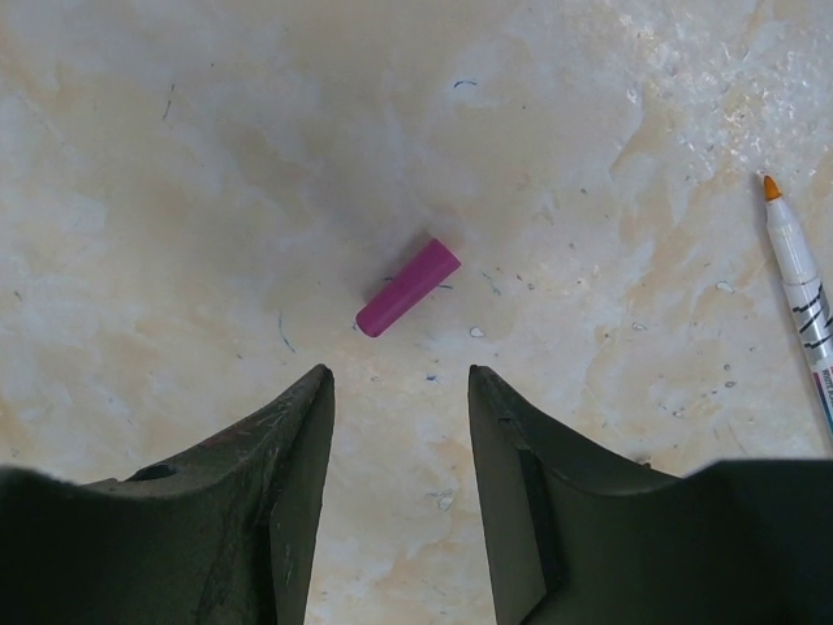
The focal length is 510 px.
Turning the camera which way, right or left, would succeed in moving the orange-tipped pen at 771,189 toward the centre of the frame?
right
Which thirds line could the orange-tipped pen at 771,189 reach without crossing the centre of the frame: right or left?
right
